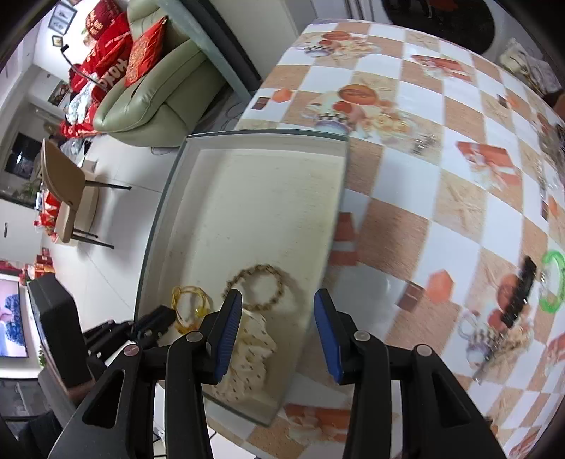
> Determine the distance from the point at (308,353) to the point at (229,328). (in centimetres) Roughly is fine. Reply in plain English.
Measured point to point, the point at (308,353) and the point at (229,328) are 13 centimetres apart.
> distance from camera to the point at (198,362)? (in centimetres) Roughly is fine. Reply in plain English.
The range from the camera to the point at (198,362) is 7 centimetres.
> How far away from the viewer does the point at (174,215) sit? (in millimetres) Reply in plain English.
The depth of the point at (174,215) is 268 millimetres.
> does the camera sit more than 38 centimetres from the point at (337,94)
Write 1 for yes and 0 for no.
0
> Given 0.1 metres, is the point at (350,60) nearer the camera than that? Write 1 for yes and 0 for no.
0
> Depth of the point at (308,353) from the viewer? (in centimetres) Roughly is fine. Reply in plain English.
The estimated depth of the point at (308,353) from the camera is 19 centimetres.
